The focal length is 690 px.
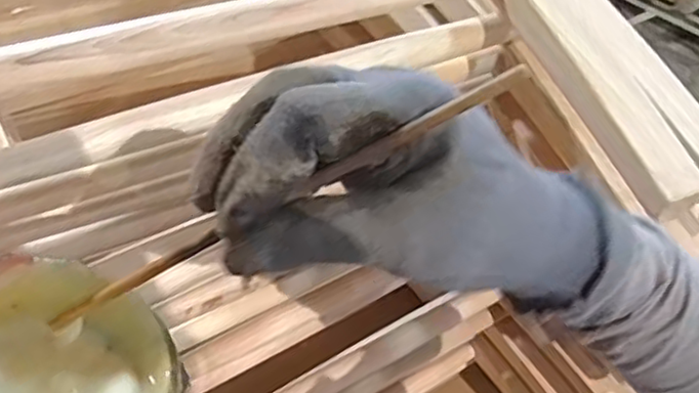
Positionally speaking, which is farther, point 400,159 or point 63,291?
point 63,291

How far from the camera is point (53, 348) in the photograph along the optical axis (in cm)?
25.2

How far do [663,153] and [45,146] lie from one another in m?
0.33

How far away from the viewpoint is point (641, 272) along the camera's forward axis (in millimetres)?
255

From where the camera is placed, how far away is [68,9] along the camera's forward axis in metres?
0.70

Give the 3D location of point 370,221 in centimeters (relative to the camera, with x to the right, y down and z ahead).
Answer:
(0.6, 0.8, 21.1)

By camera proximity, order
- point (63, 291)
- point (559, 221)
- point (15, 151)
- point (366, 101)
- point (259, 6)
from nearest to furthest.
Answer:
point (366, 101) → point (559, 221) → point (63, 291) → point (15, 151) → point (259, 6)

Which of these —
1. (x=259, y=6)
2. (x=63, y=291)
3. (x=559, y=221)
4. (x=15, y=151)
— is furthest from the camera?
(x=259, y=6)

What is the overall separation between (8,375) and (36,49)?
18.0 cm

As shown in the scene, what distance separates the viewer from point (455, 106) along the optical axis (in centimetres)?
19.2

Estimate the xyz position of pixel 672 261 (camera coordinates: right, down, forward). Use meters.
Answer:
(0.124, 0.025, 0.264)

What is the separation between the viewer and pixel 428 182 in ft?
0.68

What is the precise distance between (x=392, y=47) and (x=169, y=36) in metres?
0.14

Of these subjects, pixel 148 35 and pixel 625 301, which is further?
pixel 148 35

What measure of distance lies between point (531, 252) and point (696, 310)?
0.10 m

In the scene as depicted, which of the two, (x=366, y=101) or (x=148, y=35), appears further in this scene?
(x=148, y=35)

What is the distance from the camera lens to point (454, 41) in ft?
1.47

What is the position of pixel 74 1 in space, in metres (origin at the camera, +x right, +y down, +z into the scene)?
(-0.280, -0.199, 0.699)

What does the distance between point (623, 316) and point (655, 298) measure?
1.3 cm

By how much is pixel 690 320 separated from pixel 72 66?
315 millimetres

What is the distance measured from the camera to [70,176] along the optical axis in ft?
1.27

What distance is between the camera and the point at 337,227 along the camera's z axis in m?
0.21

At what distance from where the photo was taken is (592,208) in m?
0.24
